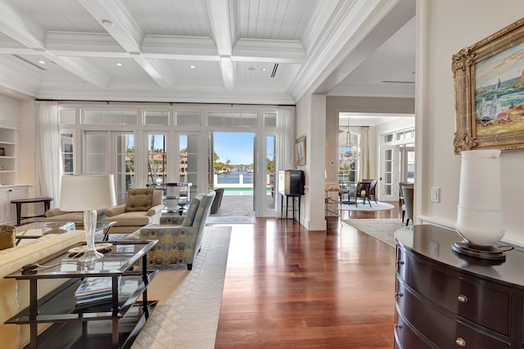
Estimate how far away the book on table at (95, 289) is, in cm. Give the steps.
Opposite edges: (74, 292), (112, 292)
True span ≈ 28.9 cm
Apparent span = 112 - 74 = 38 px
Focal length ≈ 260 px
Depth = focal length × true span / apparent span = 260 × 28.9 / 38 = 197.7 cm
